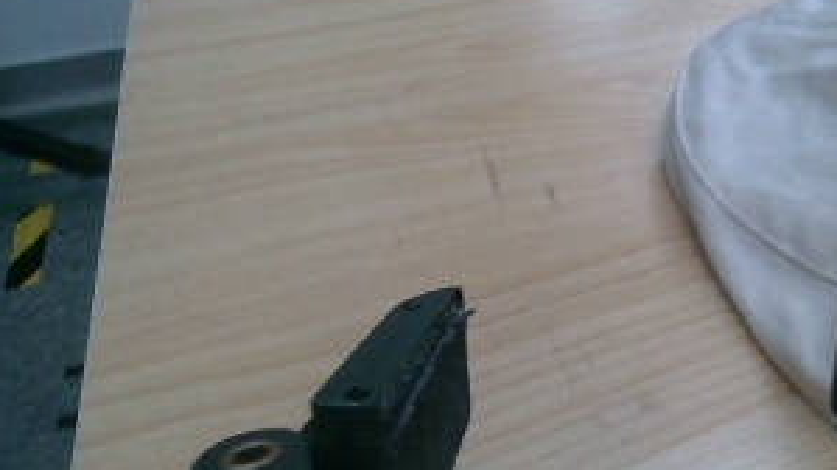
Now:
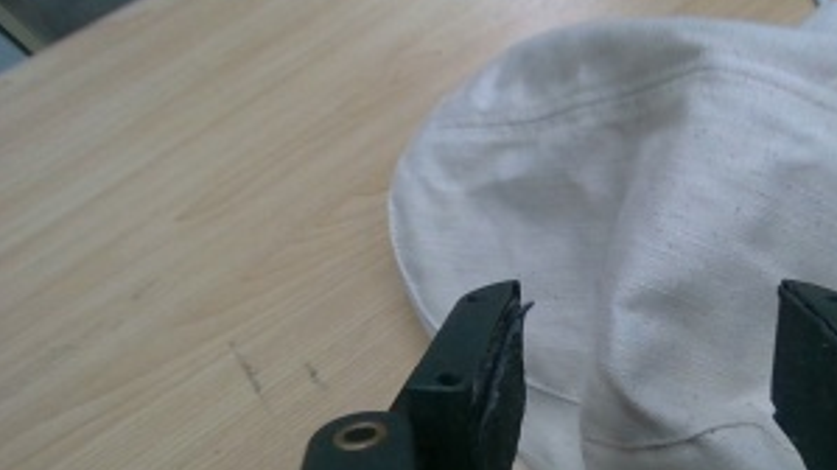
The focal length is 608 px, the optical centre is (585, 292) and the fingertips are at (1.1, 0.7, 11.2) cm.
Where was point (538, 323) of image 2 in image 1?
[815, 197]
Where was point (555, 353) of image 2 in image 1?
[826, 227]
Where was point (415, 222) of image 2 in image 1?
[708, 88]
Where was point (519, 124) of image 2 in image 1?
out of view
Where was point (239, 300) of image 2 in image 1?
[498, 119]
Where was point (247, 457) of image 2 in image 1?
[470, 234]
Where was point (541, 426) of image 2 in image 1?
[782, 294]
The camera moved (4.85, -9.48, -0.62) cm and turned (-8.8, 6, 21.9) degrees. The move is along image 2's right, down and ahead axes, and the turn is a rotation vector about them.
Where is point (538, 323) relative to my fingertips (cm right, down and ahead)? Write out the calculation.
In image 1: (815, 197)
Lens distortion: small
Corrected for the turn = (815, 197) rotated by (8.8, -6, -21.9) degrees = (685, 35)
Parallax in y = 35 − 323 = -288 px
Pixels from centre = 35 − 292 = -257 px
Depth = (focal length × move down − pixels from centre × move ahead) ÷ parallax = (608 × (-9.48) − (-257) × (-0.62)) ÷ (-288) = (-5763.84 − 159.34) ÷ (-288) = -5923.18 ÷ (-288) = 20.6 cm
Right of the camera = (x − centre x) × depth ÷ focal length = (538 − 585) × 20.6 ÷ 608 = -1.6 cm
Down from the camera = (y − centre y) × depth ÷ focal length = (323 − 292) × 20.6 ÷ 608 = 1.1 cm
Offset = (right, down, depth) − fingertips = (-1.6, 1.1, 20.6) − (1.1, 0.7, 11.2) = (-2.7, 0.4, 9.4) cm
Between the fingers? no
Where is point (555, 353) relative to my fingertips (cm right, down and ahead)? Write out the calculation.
In image 1: (826, 227)
Lens distortion: small
Corrected for the turn = (826, 227) rotated by (8.8, -6, -21.9) degrees = (705, 61)
Parallax in y = 61 − 353 = -292 px
Pixels from centre = 61 − 292 = -231 px
Depth = (focal length × move down − pixels from centre × move ahead) ÷ parallax = (608 × (-9.48) − (-231) × (-0.62)) ÷ (-292) = (-5763.84 − 143.22) ÷ (-292) = -5907.06 ÷ (-292) = 20.2 cm
Right of the camera = (x − centre x) × depth ÷ focal length = (555 − 585) × 20.2 ÷ 608 = -1.0 cm
Down from the camera = (y − centre y) × depth ÷ focal length = (353 − 292) × 20.2 ÷ 608 = 2.0 cm
Offset = (right, down, depth) − fingertips = (-1.0, 2.0, 20.2) − (1.1, 0.7, 11.2) = (-2.1, 1.3, 9.0) cm
Between the fingers? no
